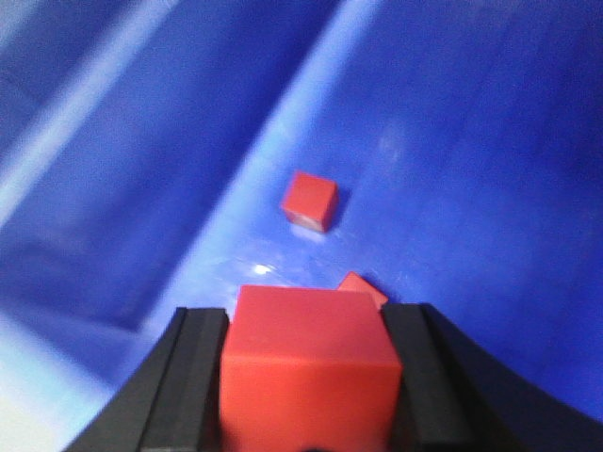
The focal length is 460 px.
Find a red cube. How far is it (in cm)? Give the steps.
Position in the image: (308, 204)
Edges: (286, 193), (335, 209)
Size in the image = sqrt((335 - 286)^2 + (209 - 193)^2) = 52 px
Real size ≈ 4.2 cm
Depth = focal length * real size / size in the image = 460 * 4.2 / 52 = 37.2 cm
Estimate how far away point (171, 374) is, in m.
0.085
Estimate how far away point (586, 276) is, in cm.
35.4
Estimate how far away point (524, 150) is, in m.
0.400
